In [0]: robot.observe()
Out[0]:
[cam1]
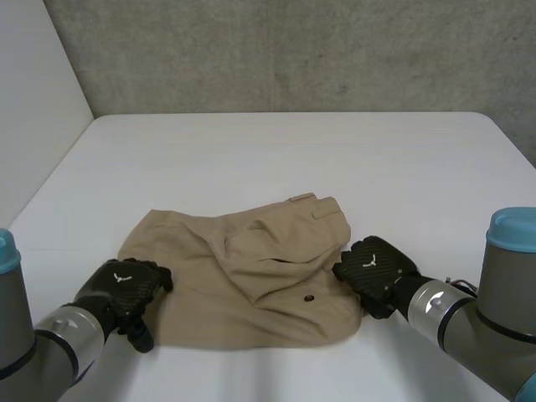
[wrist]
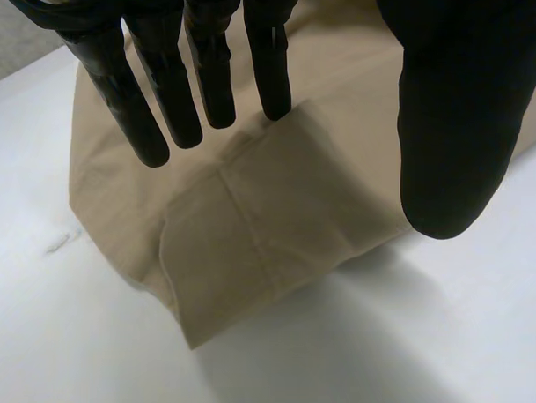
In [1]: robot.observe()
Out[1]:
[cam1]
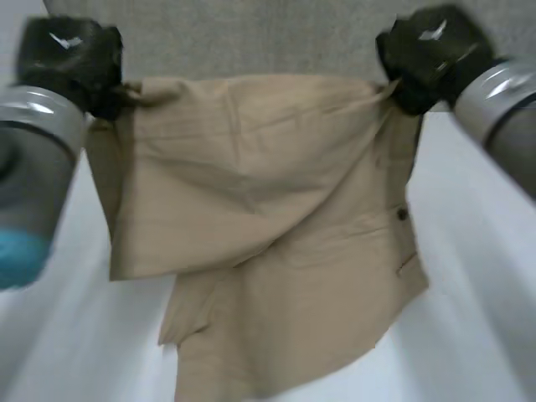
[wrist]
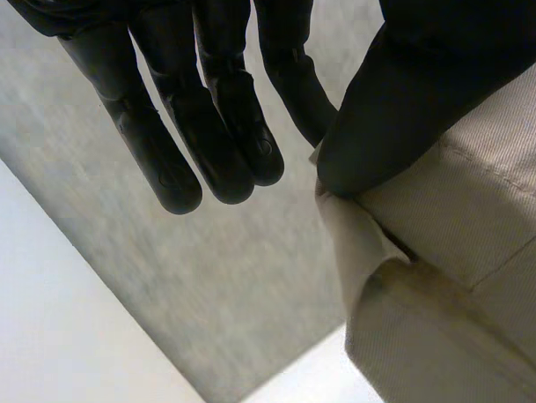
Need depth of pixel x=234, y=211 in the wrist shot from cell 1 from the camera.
682 millimetres.

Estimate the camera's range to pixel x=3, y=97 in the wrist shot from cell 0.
568 millimetres.

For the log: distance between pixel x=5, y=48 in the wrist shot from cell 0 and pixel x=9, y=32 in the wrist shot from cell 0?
28 millimetres.

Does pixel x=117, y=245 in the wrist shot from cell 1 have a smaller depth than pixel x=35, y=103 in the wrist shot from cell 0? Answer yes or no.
No.

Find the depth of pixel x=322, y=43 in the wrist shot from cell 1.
664 millimetres.

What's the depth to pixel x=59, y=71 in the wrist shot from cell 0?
572 millimetres.

